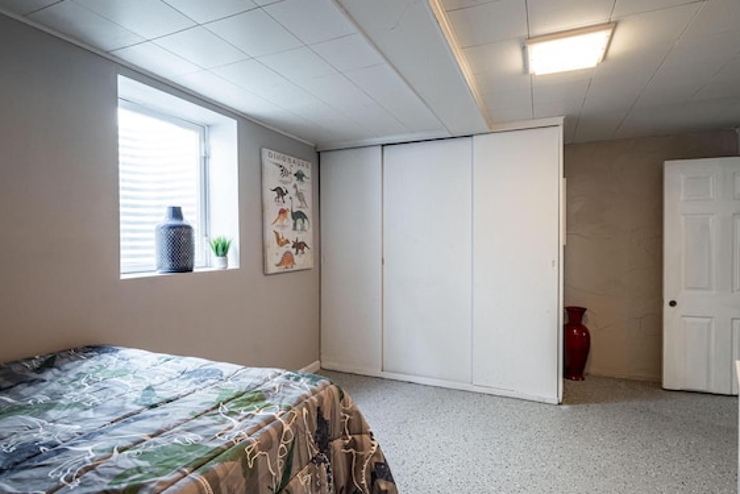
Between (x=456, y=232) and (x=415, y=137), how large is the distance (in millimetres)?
954

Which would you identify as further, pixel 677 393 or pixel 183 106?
pixel 677 393

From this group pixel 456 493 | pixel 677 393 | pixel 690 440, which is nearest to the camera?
pixel 456 493

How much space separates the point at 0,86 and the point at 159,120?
927mm

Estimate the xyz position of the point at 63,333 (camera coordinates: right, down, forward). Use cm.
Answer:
(-145, 41, 176)

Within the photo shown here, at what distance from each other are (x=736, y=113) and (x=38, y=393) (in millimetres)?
4547

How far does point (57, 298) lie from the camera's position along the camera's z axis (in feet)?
5.69

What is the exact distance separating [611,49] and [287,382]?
226 centimetres

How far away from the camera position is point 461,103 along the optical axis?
2434mm

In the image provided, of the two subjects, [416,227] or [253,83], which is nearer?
[253,83]

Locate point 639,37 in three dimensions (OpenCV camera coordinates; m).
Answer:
(1.33, -1.03, 1.73)

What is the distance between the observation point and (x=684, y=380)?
3006 millimetres

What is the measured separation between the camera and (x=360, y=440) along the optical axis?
139 cm

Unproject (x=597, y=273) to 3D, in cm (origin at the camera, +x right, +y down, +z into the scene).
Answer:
(228, 26, 349)

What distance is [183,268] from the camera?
2325mm

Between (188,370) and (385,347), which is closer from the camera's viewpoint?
(188,370)

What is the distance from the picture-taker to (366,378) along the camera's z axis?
3.49m

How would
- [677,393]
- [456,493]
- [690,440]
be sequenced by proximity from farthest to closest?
1. [677,393]
2. [690,440]
3. [456,493]

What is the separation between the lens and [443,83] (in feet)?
7.00

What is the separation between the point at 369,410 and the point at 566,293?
2.34 metres

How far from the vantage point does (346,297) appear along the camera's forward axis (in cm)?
368

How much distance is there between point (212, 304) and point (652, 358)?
154 inches

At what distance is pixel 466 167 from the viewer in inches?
126
